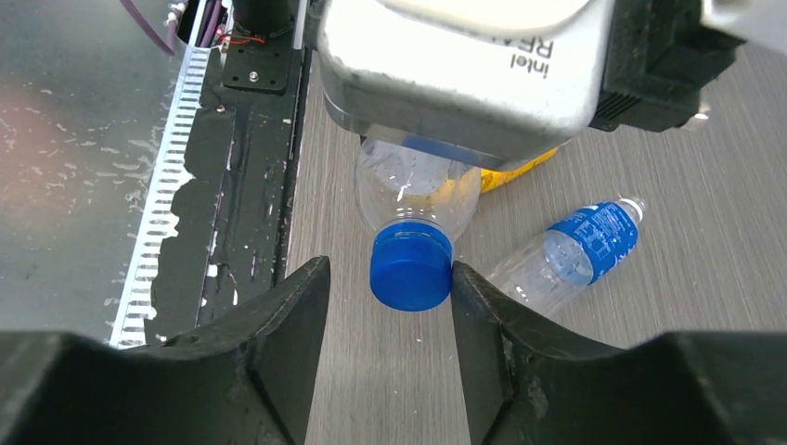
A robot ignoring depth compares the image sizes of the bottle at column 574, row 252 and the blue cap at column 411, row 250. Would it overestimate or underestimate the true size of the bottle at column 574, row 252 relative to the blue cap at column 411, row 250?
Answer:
underestimate
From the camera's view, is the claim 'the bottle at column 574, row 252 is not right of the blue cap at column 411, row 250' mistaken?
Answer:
yes
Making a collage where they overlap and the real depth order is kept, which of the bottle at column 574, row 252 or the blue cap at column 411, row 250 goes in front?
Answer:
the blue cap
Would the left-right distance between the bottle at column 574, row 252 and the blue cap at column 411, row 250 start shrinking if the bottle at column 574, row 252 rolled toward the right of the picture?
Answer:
no
